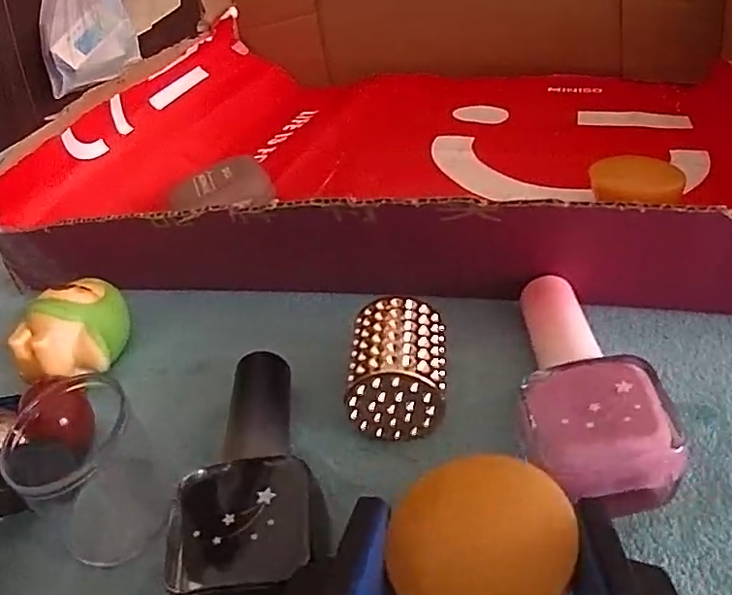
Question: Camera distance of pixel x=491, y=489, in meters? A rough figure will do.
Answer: Maybe 0.11 meters.

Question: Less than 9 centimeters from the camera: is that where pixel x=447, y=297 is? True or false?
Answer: false

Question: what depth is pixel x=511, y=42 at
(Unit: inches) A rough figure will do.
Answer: 15 inches or so.

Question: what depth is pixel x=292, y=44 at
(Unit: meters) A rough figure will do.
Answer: That's 0.42 meters.

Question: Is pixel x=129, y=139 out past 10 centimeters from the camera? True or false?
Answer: true

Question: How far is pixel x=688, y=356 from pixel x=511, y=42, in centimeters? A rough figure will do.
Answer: I get 29 centimeters.

